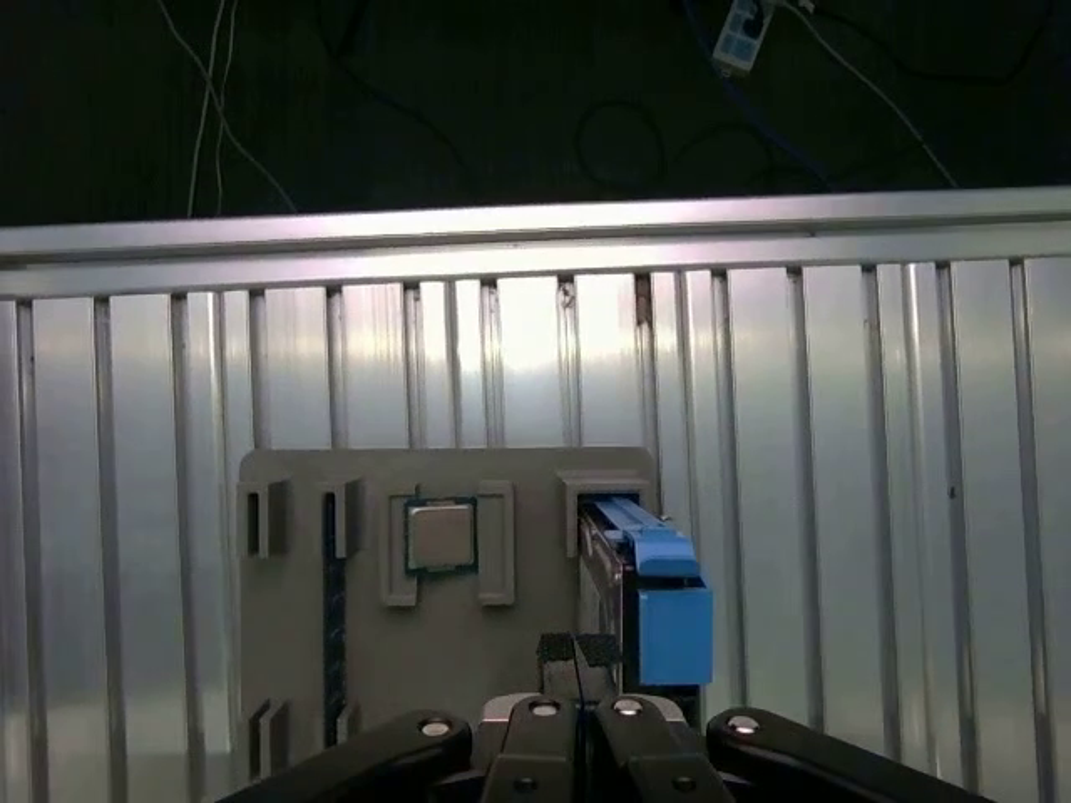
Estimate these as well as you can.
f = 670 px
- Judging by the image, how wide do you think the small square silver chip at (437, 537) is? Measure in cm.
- The small square silver chip at (437, 537): about 3.1 cm.
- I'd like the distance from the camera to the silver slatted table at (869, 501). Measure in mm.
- 348 mm from the camera.
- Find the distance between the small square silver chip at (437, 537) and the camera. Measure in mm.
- Its depth is about 322 mm.
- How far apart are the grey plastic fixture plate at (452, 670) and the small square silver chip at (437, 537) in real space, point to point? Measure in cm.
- About 6.9 cm, straight-line.
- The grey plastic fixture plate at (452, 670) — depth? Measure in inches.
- Depth: 13.0 in.
